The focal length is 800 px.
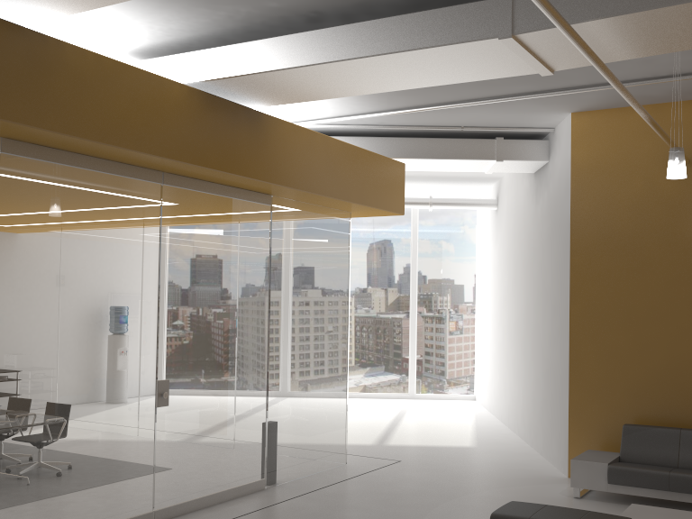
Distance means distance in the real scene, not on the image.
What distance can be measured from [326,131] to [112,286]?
5023 millimetres

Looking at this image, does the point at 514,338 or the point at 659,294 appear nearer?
the point at 659,294

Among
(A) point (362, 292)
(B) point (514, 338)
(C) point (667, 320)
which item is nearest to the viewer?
(C) point (667, 320)

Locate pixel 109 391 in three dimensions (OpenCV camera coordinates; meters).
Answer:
(-2.06, 1.15, 6.98)

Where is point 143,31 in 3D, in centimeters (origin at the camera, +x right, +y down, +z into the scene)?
(-183, -206, 731)

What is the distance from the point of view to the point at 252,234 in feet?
28.7

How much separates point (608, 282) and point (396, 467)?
3.52m

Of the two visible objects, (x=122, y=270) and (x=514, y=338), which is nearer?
(x=122, y=270)

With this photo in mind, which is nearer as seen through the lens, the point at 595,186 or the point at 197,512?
the point at 197,512

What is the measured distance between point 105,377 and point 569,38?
466 cm

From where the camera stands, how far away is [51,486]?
645 centimetres

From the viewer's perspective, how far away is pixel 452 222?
17961 millimetres

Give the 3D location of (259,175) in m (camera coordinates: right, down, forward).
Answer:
(-0.87, -0.84, 8.03)

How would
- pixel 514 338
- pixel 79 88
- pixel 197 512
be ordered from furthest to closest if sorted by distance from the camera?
pixel 514 338 → pixel 197 512 → pixel 79 88

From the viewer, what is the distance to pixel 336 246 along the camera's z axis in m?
10.2

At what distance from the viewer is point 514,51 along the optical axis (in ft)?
19.8

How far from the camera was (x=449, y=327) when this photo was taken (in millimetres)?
17833

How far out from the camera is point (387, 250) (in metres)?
18.0

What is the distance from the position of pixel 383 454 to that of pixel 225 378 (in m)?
3.55

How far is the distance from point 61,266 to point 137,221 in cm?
93

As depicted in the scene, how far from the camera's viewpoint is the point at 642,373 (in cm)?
929

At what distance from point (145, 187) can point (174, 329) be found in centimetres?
137

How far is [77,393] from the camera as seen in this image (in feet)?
21.9
